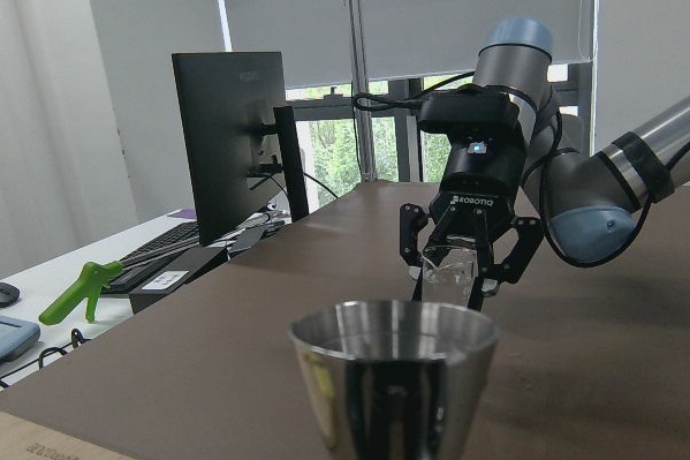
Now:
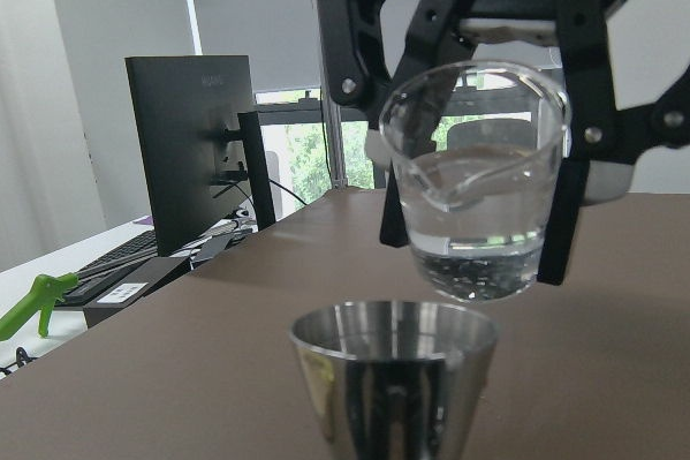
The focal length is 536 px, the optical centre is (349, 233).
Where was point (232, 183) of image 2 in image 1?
[267, 176]
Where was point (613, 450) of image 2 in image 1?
[650, 424]
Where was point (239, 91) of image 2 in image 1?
[273, 87]
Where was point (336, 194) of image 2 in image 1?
[366, 187]
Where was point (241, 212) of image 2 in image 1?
[271, 206]
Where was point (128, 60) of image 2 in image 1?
[174, 56]
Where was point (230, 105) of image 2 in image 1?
[266, 100]
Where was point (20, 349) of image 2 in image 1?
[75, 331]
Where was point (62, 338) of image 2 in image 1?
[109, 323]
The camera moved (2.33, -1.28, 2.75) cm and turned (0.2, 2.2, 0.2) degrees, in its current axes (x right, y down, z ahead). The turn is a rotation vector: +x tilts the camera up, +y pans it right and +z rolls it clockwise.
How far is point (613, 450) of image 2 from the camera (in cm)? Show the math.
In image 1: (650, 424)
Lens distortion: small
Corrected for the turn = (650, 424) rotated by (-0.2, -2.2, -0.2) degrees = (624, 421)
Parallax in y = 421 - 450 = -29 px
Pixels from centre = 421 - 233 = 188 px
Depth = (focal length · move down - pixels from centre · move ahead) / parallax = (536 · (-1.28) - 188 · 2.75) / (-29) = (-686.08 - 517) / (-29) = -1203.08 / (-29) = 41.5 cm
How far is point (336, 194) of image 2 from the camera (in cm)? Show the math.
In image 1: (366, 187)
Lens distortion: small
Corrected for the turn = (366, 187) rotated by (-0.2, -2.2, -0.2) degrees = (345, 189)
Parallax in x = 345 - 336 = 9 px, too small to triangulate
Depth ≈ 132.0 cm
